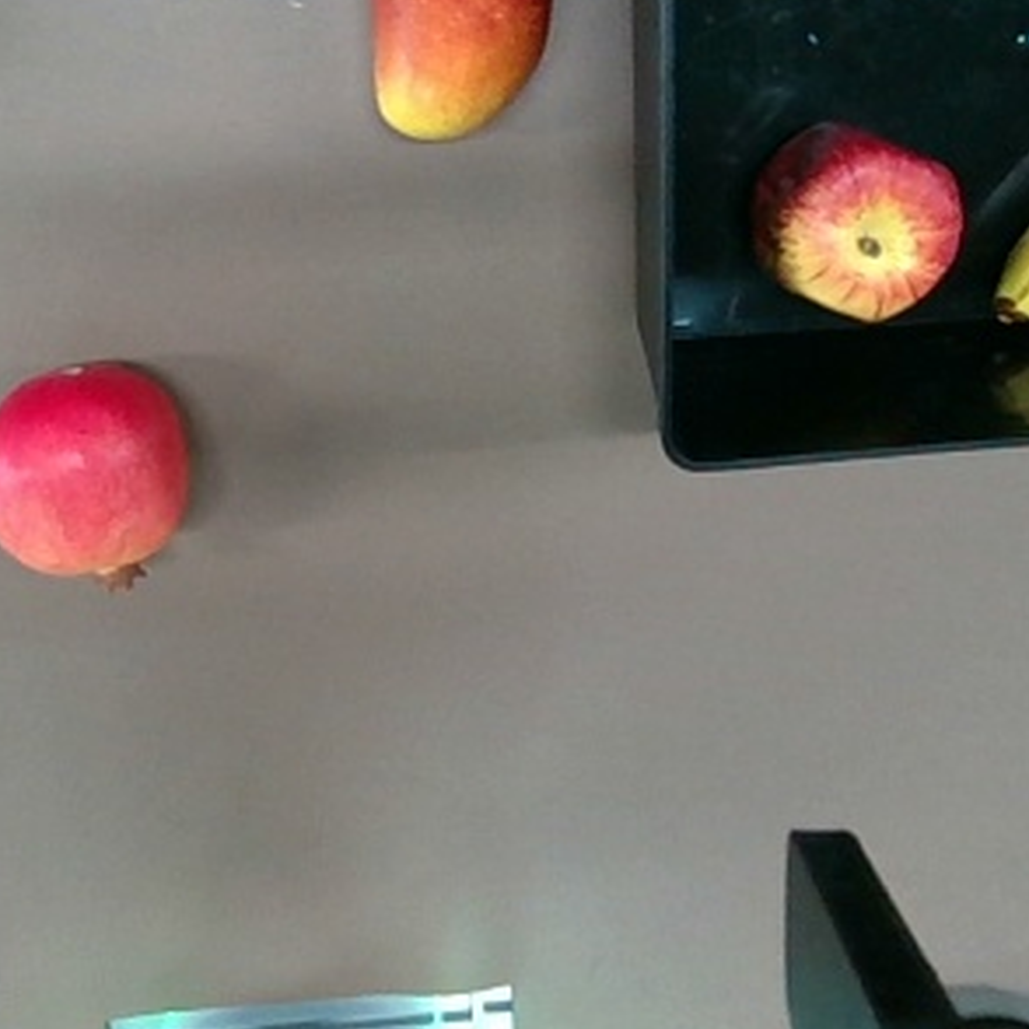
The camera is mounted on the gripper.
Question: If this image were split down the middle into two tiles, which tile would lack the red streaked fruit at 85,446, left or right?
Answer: right

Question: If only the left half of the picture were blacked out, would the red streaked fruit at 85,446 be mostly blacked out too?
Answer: yes

